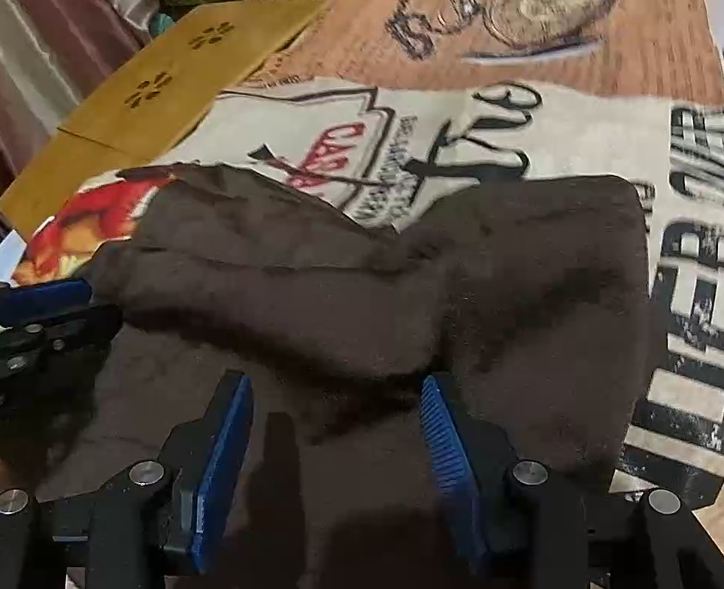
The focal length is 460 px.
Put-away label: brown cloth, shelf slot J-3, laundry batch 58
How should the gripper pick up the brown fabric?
Pinch a raised fold gently

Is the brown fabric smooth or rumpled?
The brown fabric is rumpled, with loose folds.

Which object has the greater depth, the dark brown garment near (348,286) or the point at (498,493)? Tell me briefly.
Farther: the dark brown garment near (348,286)

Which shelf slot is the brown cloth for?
J-3

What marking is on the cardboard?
Dark flower-like or paw-like prints

